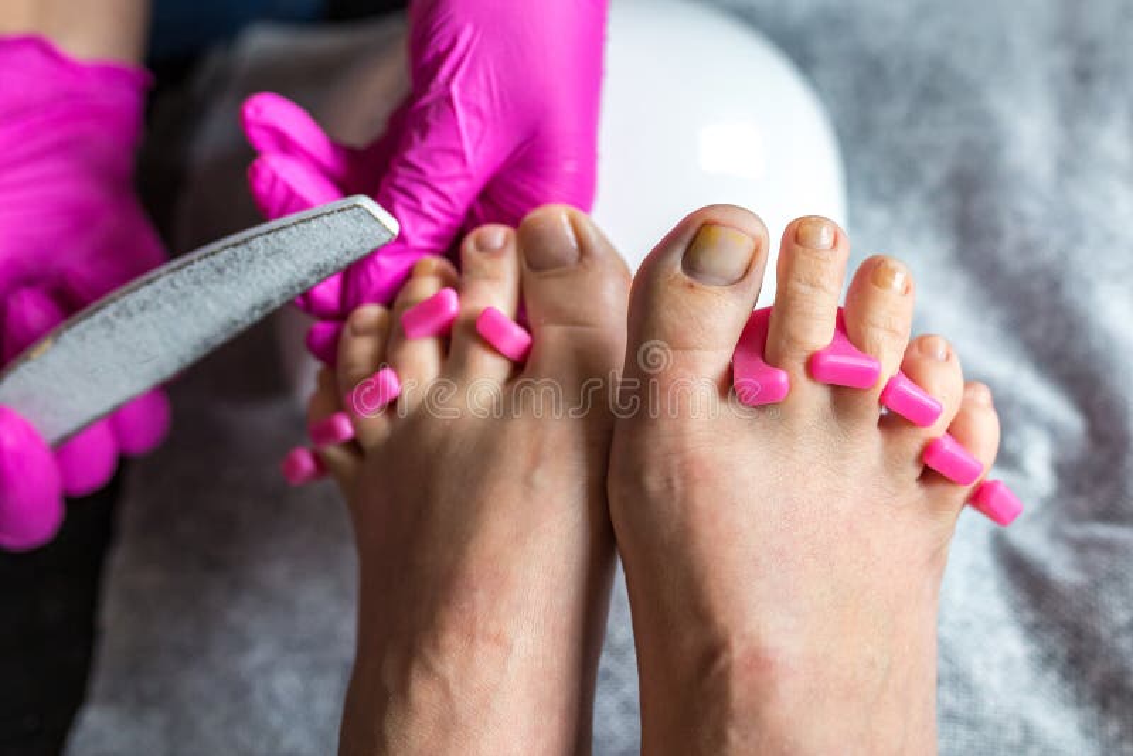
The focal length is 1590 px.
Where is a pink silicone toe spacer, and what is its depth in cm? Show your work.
Position in the image: (755, 367)
Endpoints: (752, 313), (762, 405)
Span in pixels = sqrt((762 - 752)**2 + (405 - 313)**2) = 93 px
Actual span ~ 1.9 cm
Distance = focal length * actual span / span in pixels = 1590 * 1.9 / 93 = 32.5 cm
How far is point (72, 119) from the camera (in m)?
0.404
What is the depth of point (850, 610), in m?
0.321
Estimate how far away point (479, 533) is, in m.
0.334
